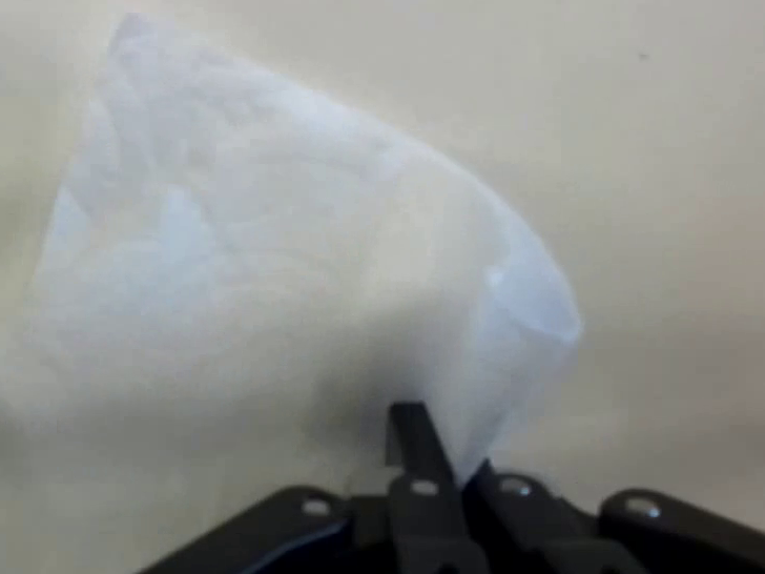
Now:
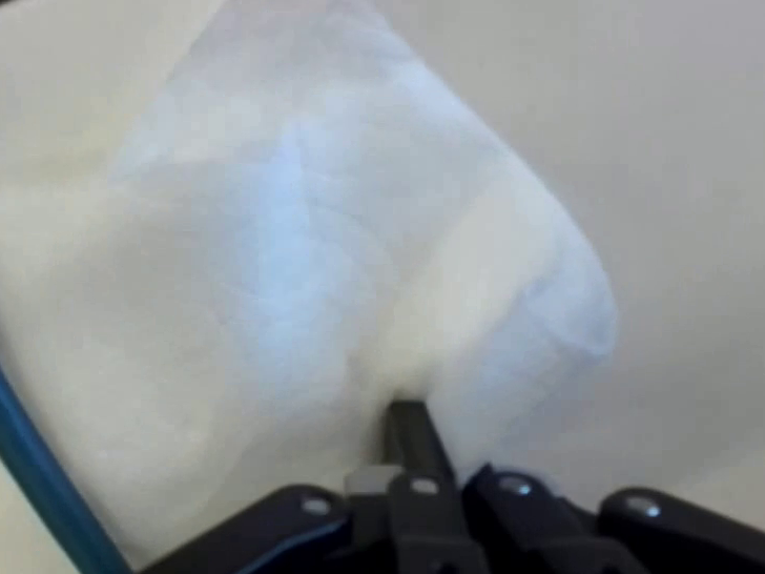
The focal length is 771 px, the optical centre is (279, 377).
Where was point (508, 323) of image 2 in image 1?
moved
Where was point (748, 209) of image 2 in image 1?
out of view
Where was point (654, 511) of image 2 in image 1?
on the gripper
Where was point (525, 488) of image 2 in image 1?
on the gripper
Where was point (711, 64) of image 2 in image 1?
out of view
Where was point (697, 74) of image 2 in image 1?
out of view
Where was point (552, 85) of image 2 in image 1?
out of view
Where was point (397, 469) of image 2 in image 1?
on the gripper
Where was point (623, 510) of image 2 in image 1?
on the gripper
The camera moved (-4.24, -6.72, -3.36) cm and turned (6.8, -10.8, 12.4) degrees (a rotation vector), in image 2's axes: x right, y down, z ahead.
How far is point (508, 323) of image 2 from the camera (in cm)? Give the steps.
In image 1: it moved, so can't triangulate
Depth by eye ~ 15.7 cm
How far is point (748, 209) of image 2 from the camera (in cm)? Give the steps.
In image 1: out of view, so can't triangulate
Depth by eye ~ 16.3 cm
